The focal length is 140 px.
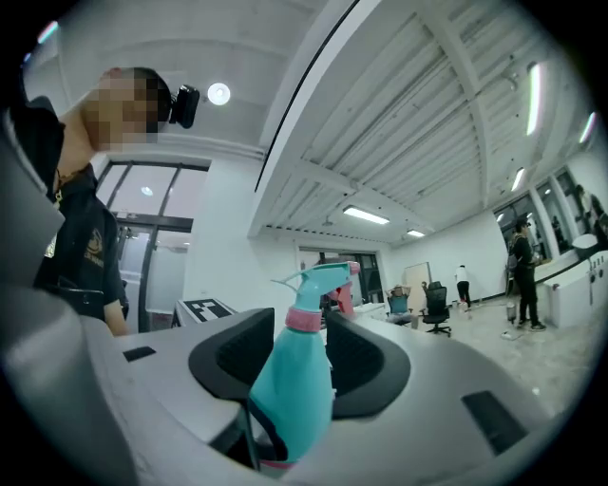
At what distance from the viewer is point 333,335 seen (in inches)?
3.33

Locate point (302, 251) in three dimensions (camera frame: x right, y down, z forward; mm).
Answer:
(36, 272, 3895)

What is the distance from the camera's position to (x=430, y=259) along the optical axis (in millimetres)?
3475

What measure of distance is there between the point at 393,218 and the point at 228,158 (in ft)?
13.957

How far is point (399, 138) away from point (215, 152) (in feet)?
12.296

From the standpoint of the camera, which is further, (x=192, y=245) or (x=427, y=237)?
(x=427, y=237)

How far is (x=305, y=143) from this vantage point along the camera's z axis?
1.158 metres

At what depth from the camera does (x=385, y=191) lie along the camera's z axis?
2212 millimetres

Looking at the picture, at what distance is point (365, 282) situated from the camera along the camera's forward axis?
14.709ft

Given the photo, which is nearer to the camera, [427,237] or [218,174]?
[218,174]

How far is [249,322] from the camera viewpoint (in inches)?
2.97

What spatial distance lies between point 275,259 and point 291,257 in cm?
38.8

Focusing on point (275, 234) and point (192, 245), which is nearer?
point (192, 245)

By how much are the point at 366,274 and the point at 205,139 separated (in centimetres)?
595.9

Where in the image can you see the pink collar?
[304,322]

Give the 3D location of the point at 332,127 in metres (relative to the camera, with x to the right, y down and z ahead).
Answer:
(0.322, -1.190, 1.256)

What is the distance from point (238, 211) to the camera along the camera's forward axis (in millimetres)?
2845

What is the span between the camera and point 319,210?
272.5 centimetres
